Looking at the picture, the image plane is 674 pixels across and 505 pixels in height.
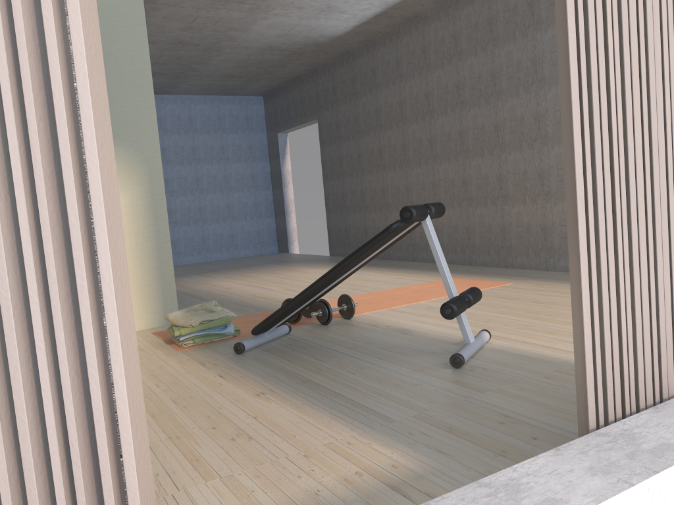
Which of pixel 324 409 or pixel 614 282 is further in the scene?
pixel 324 409

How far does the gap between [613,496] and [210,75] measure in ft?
27.1

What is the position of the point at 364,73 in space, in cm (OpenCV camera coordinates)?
(35, -230, 749)

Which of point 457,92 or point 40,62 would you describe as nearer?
point 40,62

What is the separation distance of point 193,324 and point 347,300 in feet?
3.38

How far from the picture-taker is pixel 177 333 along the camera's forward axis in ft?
11.5

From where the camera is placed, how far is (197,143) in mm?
9706

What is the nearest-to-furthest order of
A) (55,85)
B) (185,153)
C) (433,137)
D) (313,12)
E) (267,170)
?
(55,85) → (313,12) → (433,137) → (185,153) → (267,170)

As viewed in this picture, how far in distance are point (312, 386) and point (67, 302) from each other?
1896mm

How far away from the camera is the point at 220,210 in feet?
32.6

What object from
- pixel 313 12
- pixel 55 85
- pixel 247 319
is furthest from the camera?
pixel 313 12

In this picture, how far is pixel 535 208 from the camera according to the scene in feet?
17.6

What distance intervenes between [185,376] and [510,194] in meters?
3.83

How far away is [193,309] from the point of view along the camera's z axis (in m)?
3.75

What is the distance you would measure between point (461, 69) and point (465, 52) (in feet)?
0.55

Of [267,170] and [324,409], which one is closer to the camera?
[324,409]

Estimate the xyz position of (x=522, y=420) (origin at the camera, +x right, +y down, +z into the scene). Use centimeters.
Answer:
(63, 57, 198)

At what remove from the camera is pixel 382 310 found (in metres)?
4.18

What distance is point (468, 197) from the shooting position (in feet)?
20.1

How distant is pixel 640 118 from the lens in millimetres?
1318

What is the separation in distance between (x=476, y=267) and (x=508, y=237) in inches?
20.0

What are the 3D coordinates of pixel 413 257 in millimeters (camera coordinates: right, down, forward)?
(927, 60, 7056)

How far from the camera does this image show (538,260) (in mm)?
5425
